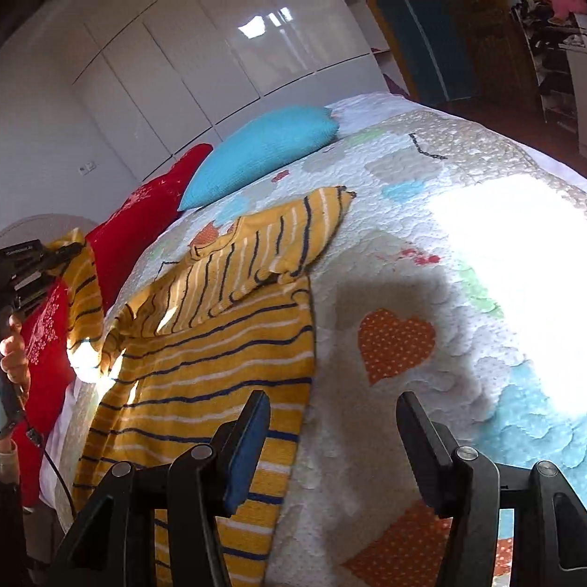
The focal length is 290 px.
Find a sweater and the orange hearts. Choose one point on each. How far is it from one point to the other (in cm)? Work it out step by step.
Sweater: pixel (206, 373), depth ≈ 24.6 cm
Orange hearts: pixel (393, 345), depth ≈ 19.2 cm
Gap across the image ≈ 16.1 cm
Depth gap = 24.6 - 19.2 = 5.4 cm
Total distance = √(gap across the image² + depth gap²) = √(16.1² + 5.4²) = 17.0 cm
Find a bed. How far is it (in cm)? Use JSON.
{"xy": [546, 373], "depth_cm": 13.2}
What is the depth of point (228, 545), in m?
0.140
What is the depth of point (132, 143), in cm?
157.6
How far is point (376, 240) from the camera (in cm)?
27.3
